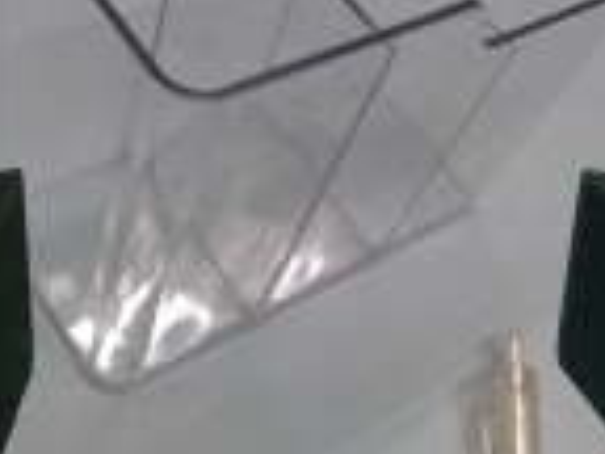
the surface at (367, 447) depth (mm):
216
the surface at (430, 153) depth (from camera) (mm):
208
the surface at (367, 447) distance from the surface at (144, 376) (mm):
55
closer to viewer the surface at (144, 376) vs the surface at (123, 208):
surface at (123, 208)
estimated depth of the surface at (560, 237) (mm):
272
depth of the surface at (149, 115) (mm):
135
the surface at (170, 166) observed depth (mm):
147
